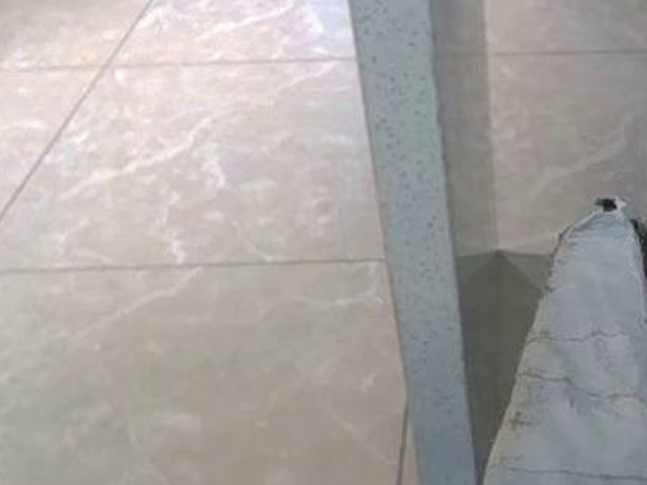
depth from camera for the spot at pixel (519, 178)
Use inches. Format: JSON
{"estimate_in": 59.6}
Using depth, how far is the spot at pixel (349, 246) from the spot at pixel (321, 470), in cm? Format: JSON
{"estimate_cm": 41.3}
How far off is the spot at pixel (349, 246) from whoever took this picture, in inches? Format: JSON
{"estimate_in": 56.4}
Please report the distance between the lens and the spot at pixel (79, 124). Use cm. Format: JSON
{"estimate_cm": 182.1}
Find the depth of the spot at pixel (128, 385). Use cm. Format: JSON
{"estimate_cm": 126.0}
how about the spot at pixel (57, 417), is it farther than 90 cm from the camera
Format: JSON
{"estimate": true}
